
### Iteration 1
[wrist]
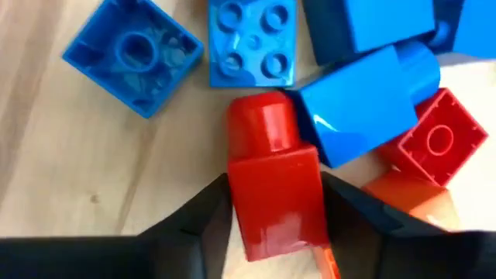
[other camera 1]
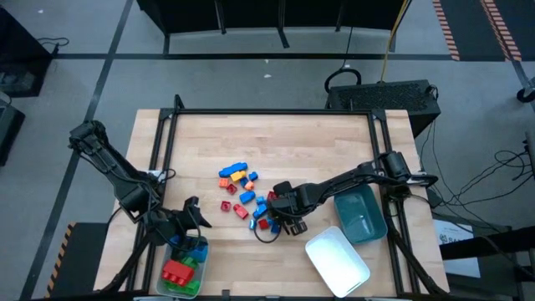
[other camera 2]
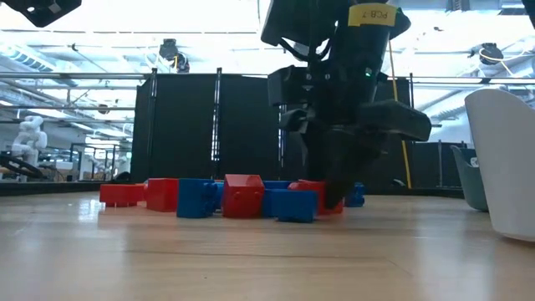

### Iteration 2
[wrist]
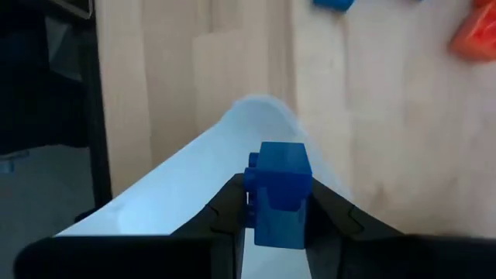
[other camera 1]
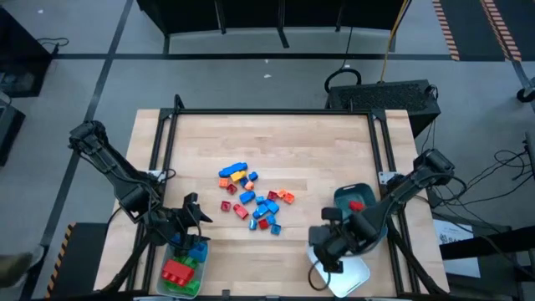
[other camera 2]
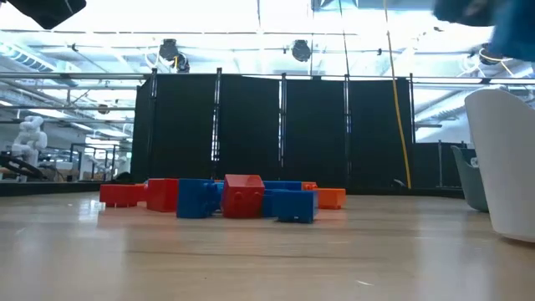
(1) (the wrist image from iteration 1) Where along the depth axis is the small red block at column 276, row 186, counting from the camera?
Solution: approx. 8.5 cm
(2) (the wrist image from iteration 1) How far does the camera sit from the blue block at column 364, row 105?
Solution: approx. 9.2 cm
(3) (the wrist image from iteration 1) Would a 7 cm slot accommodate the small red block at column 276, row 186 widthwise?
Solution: yes
